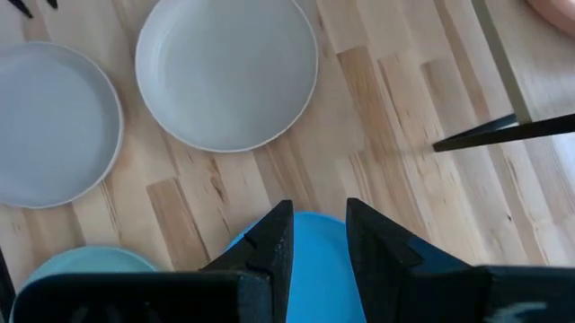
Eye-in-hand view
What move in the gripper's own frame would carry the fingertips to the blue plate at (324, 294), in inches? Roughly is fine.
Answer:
1 inch to the right, 8 inches down, 6 inches forward
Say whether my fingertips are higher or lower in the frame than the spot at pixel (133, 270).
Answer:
higher
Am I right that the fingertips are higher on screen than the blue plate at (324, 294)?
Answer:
yes
